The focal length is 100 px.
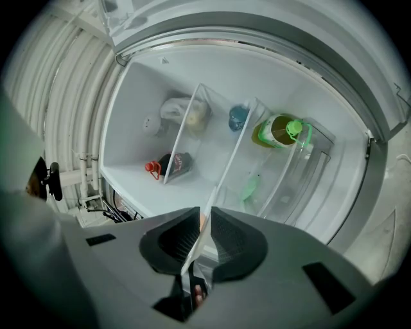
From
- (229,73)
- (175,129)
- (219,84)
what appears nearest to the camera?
(229,73)

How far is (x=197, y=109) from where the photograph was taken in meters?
0.402

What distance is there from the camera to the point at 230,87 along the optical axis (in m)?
0.259

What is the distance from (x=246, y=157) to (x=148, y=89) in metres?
0.586

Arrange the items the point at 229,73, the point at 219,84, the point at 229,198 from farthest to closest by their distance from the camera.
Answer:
the point at 229,198 > the point at 219,84 > the point at 229,73

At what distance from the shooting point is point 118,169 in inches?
11.91

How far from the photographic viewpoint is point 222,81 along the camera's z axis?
24.0 centimetres

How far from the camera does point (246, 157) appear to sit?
534mm

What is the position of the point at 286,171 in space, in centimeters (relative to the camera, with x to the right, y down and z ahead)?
(24.2, 3.0, 24.4)

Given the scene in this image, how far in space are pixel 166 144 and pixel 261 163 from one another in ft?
1.860

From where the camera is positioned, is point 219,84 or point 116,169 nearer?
point 219,84

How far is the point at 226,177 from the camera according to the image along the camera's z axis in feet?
1.897

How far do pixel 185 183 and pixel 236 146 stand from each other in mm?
285

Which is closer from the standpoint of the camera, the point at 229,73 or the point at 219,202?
the point at 229,73

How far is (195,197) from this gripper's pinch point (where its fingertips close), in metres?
0.282

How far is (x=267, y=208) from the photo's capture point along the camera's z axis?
0.264 m

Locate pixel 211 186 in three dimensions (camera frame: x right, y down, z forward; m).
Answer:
(0.027, 0.132, 0.520)

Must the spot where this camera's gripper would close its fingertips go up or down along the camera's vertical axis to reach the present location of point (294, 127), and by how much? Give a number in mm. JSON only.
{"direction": "up", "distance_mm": 137}

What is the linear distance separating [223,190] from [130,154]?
0.490 m

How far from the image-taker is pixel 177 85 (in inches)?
13.48

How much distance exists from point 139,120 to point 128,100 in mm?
100

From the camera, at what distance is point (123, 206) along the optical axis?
906mm

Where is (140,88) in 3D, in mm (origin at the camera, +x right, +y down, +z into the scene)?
(-256, -284, 278)

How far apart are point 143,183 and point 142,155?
0.194 meters

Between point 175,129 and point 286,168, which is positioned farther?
point 175,129

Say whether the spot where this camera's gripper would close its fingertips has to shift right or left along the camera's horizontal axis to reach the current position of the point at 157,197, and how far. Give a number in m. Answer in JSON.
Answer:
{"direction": "left", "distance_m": 0.151}

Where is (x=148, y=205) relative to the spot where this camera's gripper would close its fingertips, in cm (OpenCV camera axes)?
(-15.8, 6.9, 13.0)
